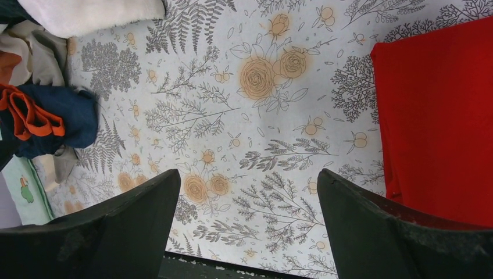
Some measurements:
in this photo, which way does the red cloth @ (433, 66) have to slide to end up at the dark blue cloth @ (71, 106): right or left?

Left.

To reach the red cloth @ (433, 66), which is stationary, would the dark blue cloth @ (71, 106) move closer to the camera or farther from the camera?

Closer.

